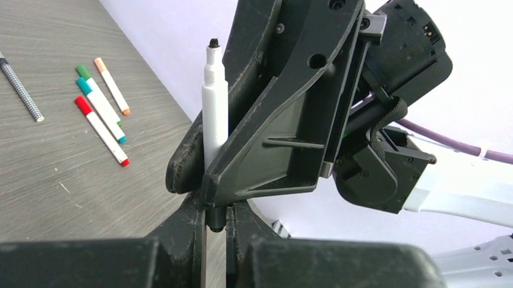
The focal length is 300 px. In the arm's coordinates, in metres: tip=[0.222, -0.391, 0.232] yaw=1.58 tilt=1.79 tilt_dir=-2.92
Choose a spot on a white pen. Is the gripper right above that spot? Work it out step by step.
White pen: pixel (214, 85)
Where the gripper would land: (214, 194)
Offset right in the image: about -0.042 m
Offset up in the image: about -0.017 m, after correcting for the viewing angle (in raw pixels, the point is above the landing spot)
Image right, in the arm's axes = (cos(yaw), sin(yaw)) = (cos(1.58), sin(1.58)) = (-0.009, 1.000)
Image up, in the arm's axes = (-sin(yaw), cos(yaw)) = (-1.000, -0.009)
Move = offset right * image right + offset up * image up = -0.042 * (-0.009, 1.000) + (-0.017) * (-1.000, -0.009) = (0.017, -0.042) m
New position = tip + move = (0.222, -0.391) + (0.017, -0.042) = (0.239, -0.433) m
Distance to move = sqrt(0.017^2 + (-0.042)^2) = 0.045 m
Lined up (within 0.02 m)? 0.045 >= 0.02, so no
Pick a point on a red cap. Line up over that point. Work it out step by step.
Red cap: pixel (82, 104)
Where the gripper would land: (214, 194)
Offset right in the image: about -0.090 m
Offset up in the image: about 0.290 m
Image right, in the arm's axes = (cos(yaw), sin(yaw)) = (cos(1.58), sin(1.58)) = (-0.009, 1.000)
Image up, in the arm's axes = (-sin(yaw), cos(yaw)) = (-1.000, -0.009)
Move = offset right * image right + offset up * image up = -0.090 * (-0.009, 1.000) + 0.290 * (-1.000, -0.009) = (-0.289, -0.093) m
New position = tip + move = (0.222, -0.391) + (-0.289, -0.093) = (-0.067, -0.484) m
Distance to move = sqrt((-0.289)^2 + (-0.093)^2) = 0.304 m
Lined up already (within 0.02 m)? 0.304 >= 0.02, so no
